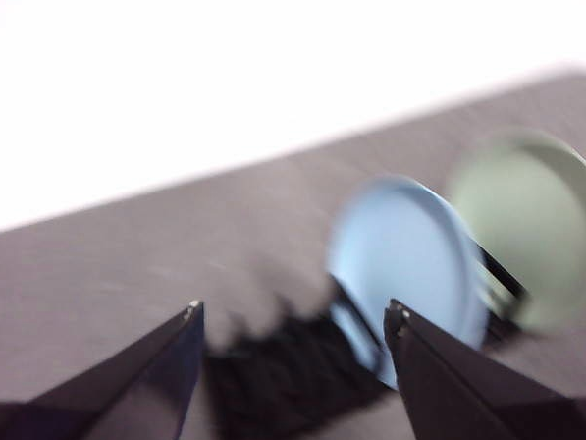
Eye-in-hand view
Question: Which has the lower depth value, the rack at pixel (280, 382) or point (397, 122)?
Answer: the rack at pixel (280, 382)

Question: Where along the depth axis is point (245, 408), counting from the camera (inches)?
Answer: 17.6 inches

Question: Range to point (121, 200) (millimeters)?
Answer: 770 millimeters

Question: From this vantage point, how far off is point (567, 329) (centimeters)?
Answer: 51.7 centimeters

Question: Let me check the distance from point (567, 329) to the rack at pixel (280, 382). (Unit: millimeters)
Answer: 339 millimeters

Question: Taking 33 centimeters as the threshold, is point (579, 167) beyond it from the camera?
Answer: yes

